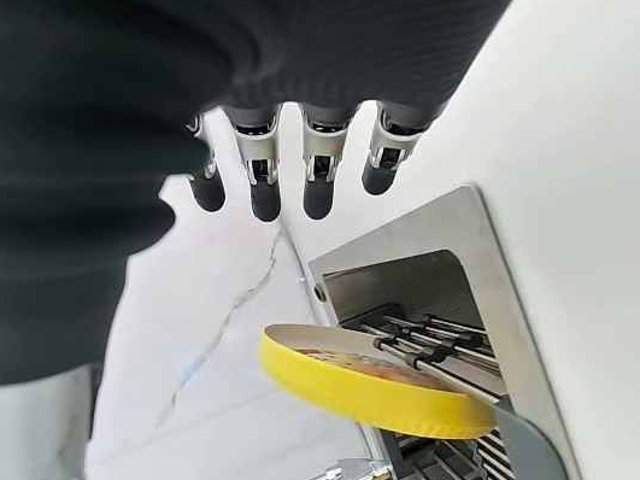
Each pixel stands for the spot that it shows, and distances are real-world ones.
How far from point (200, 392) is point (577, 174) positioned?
610 mm

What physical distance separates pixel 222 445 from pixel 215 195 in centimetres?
56.6

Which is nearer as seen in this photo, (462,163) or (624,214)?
(624,214)

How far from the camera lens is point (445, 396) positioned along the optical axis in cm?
23.0

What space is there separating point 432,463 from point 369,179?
1.474 ft

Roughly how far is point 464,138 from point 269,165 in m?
0.07

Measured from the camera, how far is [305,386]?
0.790ft

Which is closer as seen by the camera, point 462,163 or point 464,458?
point 462,163

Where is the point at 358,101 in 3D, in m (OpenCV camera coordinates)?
(0.009, -0.032, 0.091)

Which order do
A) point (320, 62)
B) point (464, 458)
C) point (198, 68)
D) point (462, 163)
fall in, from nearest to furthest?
point (198, 68)
point (320, 62)
point (462, 163)
point (464, 458)

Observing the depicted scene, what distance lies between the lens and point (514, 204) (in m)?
0.13

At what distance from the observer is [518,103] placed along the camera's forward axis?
117 mm

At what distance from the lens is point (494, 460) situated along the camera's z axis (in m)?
0.37

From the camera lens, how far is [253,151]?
141 mm

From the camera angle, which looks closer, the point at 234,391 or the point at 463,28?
the point at 463,28

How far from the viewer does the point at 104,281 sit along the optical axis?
58mm

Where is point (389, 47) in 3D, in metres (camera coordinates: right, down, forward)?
(0.013, -0.035, 0.074)

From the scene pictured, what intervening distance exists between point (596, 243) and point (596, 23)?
0.05 metres

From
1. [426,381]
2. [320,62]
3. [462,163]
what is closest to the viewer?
[320,62]

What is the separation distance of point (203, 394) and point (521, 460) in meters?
0.53

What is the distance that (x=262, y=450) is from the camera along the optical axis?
60.0 cm

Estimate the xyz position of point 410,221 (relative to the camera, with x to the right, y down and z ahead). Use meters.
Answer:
(0.048, -0.009, 0.207)

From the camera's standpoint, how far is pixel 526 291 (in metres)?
0.14
